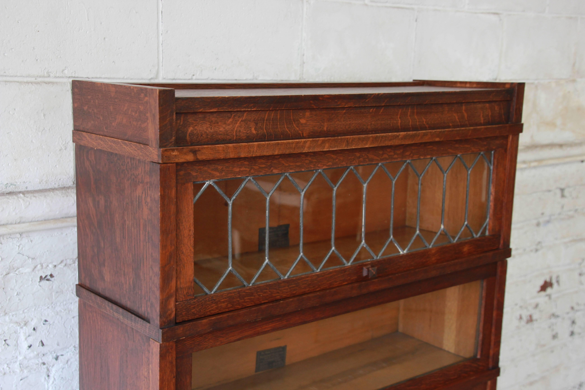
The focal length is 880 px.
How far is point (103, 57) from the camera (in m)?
1.904
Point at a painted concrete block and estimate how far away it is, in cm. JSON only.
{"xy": [456, 45], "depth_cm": 257.8}
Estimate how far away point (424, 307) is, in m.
2.073
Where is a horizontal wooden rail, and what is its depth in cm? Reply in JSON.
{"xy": [283, 144], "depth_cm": 165.4}
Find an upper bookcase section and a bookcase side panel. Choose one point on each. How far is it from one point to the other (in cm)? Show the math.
Upper bookcase section: at (283, 115), depth ~ 165.9 cm
Bookcase side panel: at (119, 230), depth ~ 164.3 cm
Gap in the image plane ~ 37.3 cm
Depth gap = 165.9 - 164.3 = 1.6 cm
Distance = sqrt(gap in the image plane**2 + depth gap**2) = sqrt(37.3**2 + 1.6**2) = 37.3 cm
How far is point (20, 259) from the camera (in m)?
1.859
